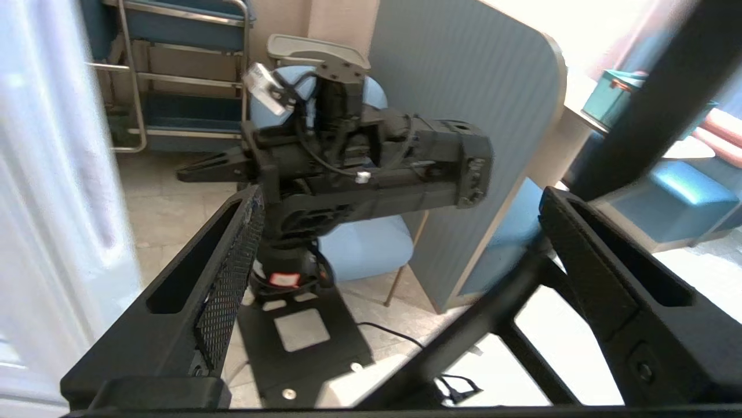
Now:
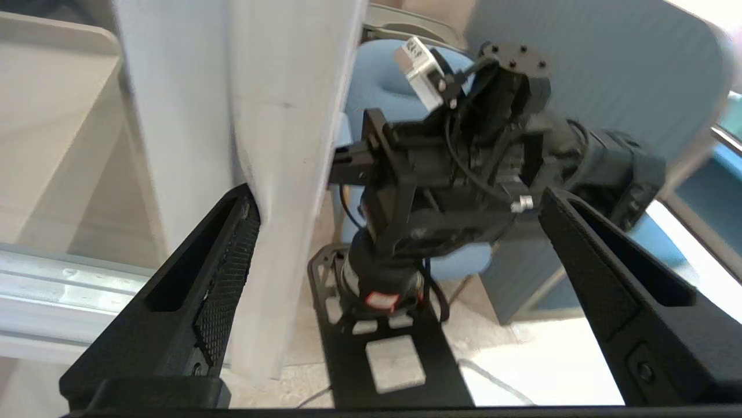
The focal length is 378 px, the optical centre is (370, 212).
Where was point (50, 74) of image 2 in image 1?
out of view
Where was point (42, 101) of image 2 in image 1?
out of view
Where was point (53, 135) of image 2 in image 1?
out of view
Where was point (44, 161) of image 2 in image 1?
out of view
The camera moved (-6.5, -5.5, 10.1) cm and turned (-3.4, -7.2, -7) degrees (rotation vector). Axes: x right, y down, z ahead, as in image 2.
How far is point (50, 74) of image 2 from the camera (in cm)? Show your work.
Same point in image 1: out of view, so can't triangulate
Depth ≈ 49.0 cm
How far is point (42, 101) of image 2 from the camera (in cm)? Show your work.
Same point in image 1: out of view, so can't triangulate
Depth ≈ 45.3 cm
